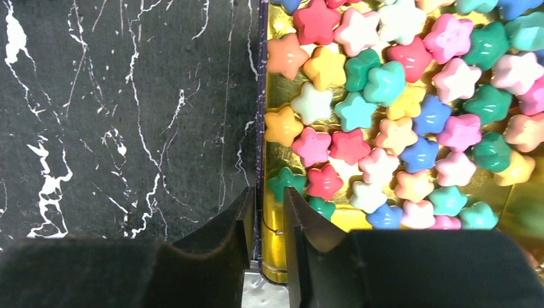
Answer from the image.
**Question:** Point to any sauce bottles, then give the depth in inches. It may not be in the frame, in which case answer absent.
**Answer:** absent

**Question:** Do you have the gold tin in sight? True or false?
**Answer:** true

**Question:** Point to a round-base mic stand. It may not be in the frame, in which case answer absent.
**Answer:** absent

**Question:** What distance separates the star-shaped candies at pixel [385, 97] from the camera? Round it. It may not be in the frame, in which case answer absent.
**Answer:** Estimated at 6 in.

